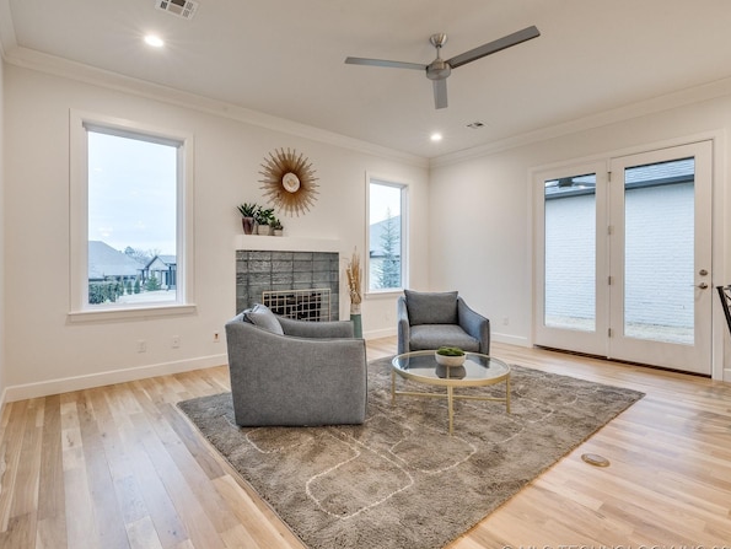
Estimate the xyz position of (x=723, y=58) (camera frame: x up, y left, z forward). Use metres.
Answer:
(1.76, -2.90, 3.10)

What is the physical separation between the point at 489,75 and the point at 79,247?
3.84 m

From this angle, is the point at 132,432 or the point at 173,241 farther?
the point at 173,241

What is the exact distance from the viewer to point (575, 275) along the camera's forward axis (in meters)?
4.49

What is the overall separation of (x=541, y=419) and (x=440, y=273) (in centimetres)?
349

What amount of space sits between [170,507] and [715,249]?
4.70 meters

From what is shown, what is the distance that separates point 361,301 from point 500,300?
1.90 meters

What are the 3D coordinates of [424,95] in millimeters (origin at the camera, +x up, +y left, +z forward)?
(1759, -576, 3699)

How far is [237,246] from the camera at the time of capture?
3.99 meters

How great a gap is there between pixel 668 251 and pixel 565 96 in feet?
6.09

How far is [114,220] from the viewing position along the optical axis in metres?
3.43

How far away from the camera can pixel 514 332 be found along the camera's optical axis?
5.05 metres

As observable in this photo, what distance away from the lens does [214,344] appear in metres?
3.93

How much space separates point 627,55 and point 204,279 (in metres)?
4.23

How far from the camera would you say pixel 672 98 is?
373 centimetres

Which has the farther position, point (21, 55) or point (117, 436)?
point (21, 55)

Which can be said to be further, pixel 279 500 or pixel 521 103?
pixel 521 103

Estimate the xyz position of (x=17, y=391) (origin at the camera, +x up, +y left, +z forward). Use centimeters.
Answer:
(-91, 272, 290)

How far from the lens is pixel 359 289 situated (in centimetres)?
501

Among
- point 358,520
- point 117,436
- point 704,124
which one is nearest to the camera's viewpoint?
point 358,520

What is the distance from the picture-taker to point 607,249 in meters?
4.21

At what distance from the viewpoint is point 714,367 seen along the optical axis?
356 centimetres

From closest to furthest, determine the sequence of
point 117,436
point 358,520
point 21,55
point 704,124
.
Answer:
1. point 358,520
2. point 117,436
3. point 21,55
4. point 704,124
